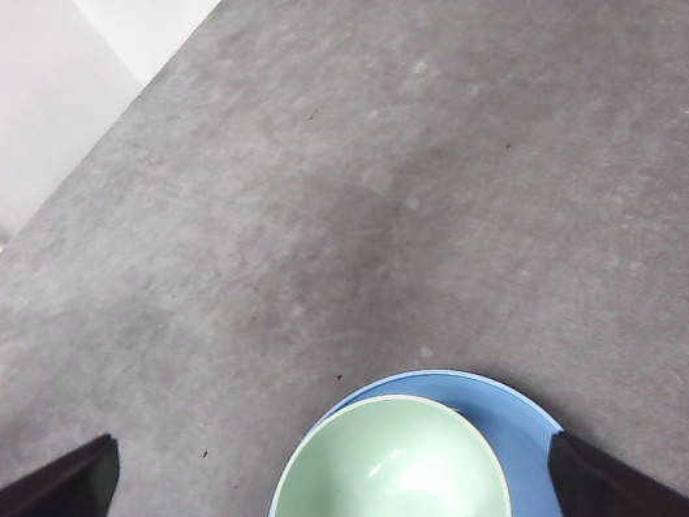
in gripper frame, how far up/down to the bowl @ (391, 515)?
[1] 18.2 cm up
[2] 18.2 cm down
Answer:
[2] 18.2 cm down
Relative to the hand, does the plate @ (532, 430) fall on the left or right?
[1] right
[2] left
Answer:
[1] right
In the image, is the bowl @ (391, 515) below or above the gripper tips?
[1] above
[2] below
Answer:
[2] below
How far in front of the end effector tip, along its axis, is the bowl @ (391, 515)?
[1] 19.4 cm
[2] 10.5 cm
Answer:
[1] 19.4 cm
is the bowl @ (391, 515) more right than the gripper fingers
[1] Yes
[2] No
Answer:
[1] Yes
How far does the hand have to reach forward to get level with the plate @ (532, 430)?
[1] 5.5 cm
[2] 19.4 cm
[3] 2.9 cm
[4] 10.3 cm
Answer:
[2] 19.4 cm
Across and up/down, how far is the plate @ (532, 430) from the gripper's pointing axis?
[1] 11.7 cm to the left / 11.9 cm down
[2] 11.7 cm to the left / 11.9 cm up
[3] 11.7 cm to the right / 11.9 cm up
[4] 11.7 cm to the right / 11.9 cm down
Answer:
[4] 11.7 cm to the right / 11.9 cm down
